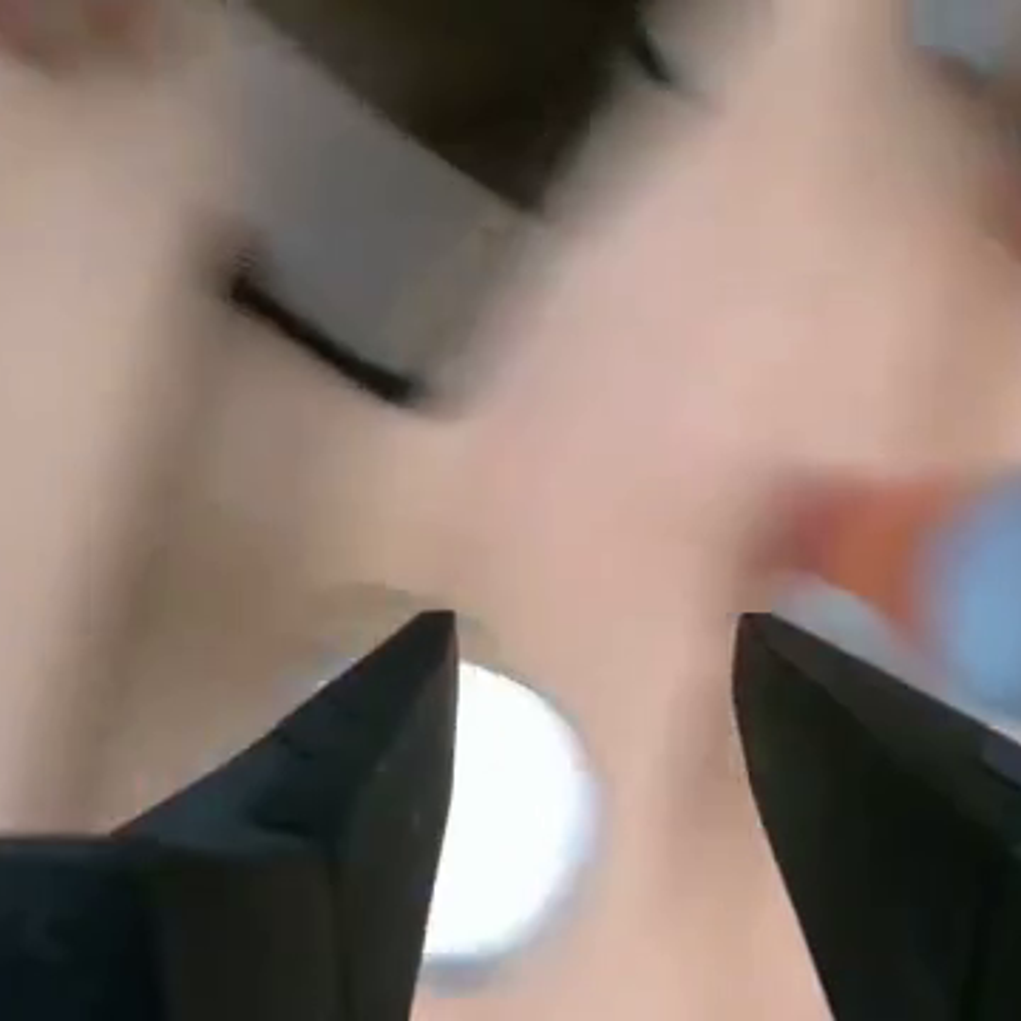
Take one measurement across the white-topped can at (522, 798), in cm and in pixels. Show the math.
Physical size: about 8.5 cm
Edges: (501, 959), (536, 692)
Size in the image = sqrt((536 - 501)^2 + (959 - 692)^2) = 269 px
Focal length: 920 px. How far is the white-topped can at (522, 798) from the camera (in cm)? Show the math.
Distance = focal length * physical size / size in the image = 920 * 8.5 / 269 = 29.1 cm
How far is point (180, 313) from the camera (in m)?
0.26
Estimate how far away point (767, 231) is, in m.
0.30
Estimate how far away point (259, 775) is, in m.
0.07
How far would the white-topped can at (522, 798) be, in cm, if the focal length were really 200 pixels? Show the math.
Distance = focal length * physical size / size in the image = 200 * 8.5 / 269 = 6.3 cm
